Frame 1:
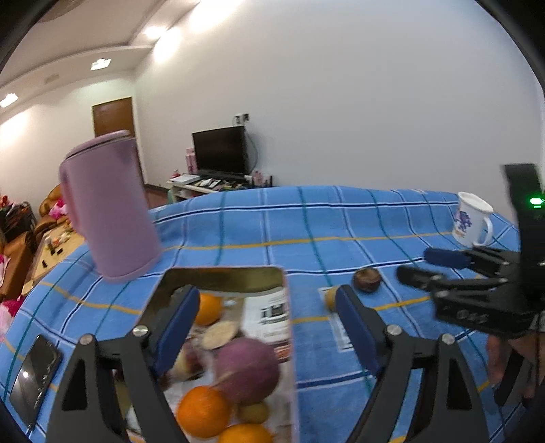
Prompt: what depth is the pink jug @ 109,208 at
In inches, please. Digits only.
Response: 9.3

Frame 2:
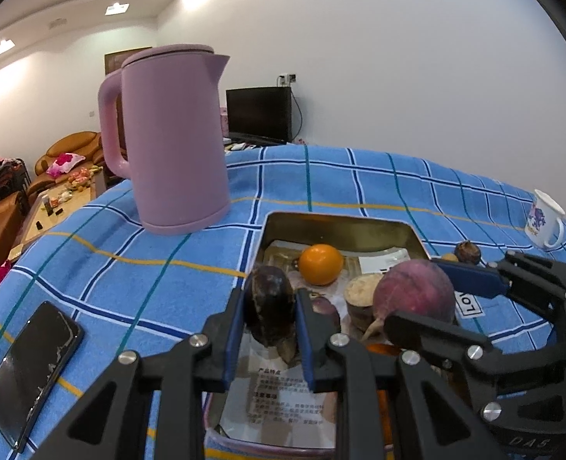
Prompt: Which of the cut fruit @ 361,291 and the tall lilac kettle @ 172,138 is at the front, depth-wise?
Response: cut fruit

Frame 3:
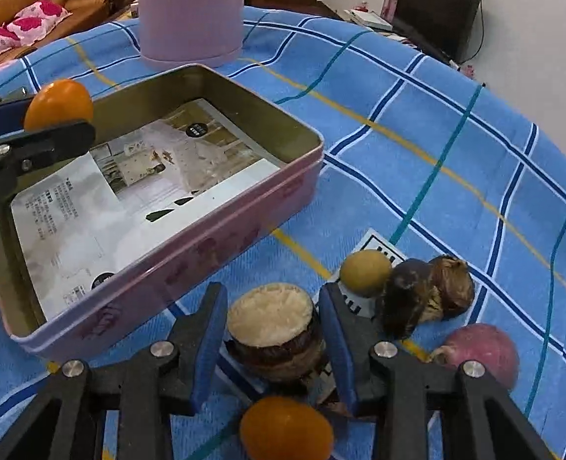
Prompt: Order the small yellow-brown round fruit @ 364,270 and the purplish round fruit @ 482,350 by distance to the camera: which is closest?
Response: purplish round fruit

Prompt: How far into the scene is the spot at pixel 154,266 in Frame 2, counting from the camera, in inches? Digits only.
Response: 8.6

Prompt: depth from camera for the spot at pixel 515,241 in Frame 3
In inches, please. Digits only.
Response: 8.3

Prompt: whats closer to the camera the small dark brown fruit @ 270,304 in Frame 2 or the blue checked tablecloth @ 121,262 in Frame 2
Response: small dark brown fruit

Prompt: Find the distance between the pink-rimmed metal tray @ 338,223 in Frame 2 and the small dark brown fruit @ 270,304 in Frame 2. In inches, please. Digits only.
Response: 5.8

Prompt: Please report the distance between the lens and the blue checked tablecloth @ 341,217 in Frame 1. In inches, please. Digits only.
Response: 15.0

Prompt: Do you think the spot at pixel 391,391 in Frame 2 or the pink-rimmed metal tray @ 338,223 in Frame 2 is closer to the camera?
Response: spot at pixel 391,391 in Frame 2

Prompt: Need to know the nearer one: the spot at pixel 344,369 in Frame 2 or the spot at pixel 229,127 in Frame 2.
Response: spot at pixel 344,369 in Frame 2

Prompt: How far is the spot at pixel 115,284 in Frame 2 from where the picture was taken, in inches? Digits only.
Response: 7.5

